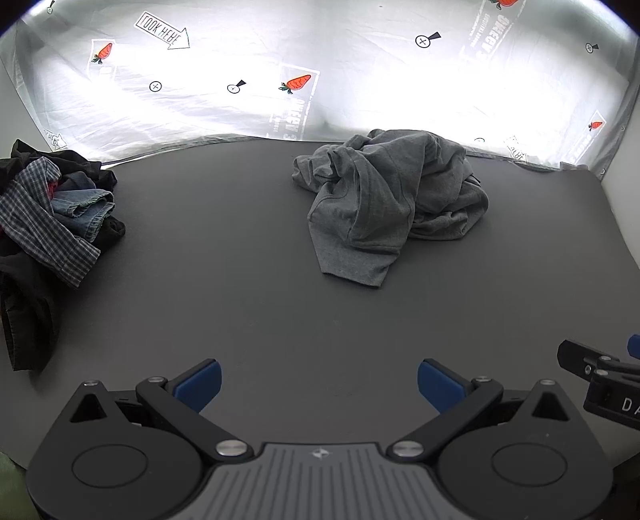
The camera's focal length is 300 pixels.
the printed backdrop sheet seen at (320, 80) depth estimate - 50.8 centimeters
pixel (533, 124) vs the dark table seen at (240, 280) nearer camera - the dark table seen at (240, 280)
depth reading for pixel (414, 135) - 40.8 centimeters
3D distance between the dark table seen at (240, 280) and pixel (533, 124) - 79.9 centimeters
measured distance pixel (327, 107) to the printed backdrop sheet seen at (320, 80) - 7.6 centimeters
